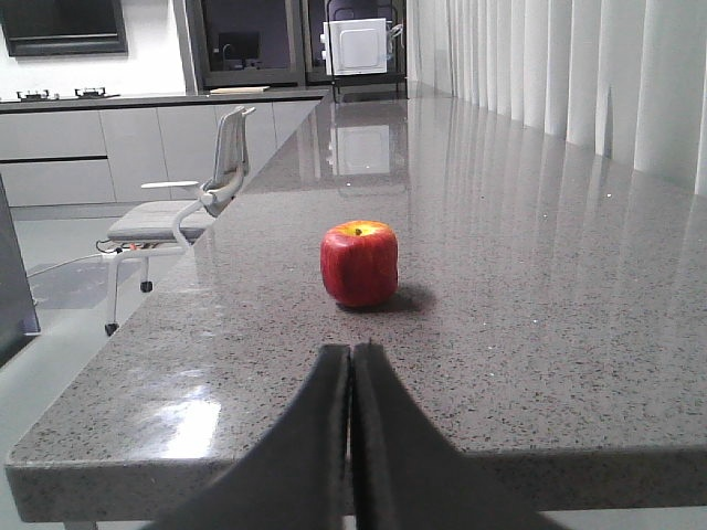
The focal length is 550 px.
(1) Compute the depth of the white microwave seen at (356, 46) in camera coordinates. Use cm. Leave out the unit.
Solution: 262.0
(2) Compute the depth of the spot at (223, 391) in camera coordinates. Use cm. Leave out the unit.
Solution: 35.3
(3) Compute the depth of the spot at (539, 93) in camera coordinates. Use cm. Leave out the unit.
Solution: 137.0
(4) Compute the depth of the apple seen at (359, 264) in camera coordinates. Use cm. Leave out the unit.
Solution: 43.2
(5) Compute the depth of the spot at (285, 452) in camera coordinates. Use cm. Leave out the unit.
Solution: 7.9
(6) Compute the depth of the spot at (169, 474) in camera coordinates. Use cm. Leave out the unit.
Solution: 29.4
